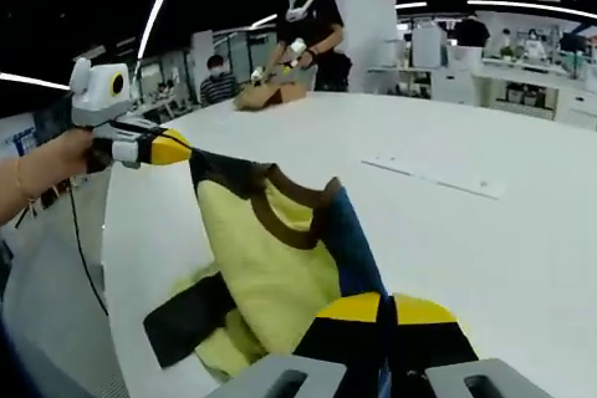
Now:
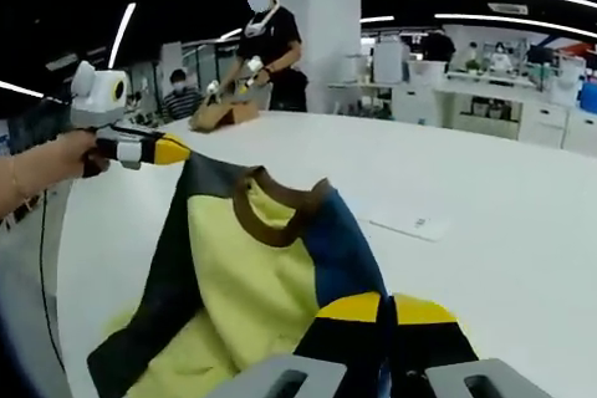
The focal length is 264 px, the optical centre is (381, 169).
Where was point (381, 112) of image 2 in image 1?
[420, 95]
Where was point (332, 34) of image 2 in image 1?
[368, 20]
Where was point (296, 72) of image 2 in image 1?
[339, 55]
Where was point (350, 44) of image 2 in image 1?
[386, 29]
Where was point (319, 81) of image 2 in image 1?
[358, 66]
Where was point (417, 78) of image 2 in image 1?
[455, 63]
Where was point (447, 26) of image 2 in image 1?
[480, 13]
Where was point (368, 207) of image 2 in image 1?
[433, 171]
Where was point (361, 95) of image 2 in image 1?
[398, 80]
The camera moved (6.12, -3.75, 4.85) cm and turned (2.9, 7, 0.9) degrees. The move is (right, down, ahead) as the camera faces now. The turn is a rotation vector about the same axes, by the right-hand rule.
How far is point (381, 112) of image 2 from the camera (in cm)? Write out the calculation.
Match in image 1: (420, 95)
Lens distortion: small
Without the rotation = (420, 95) rotated by (-2.9, -7, -0.9) degrees = (386, 110)
Disparity in x = 386 - 381 = 5 px, too small to triangulate
Depth by eye ~ 299.4 cm
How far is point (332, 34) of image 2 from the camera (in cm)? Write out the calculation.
Match in image 1: (368, 20)
Lens distortion: too large to triangulate
Depth by eye ~ 284.5 cm
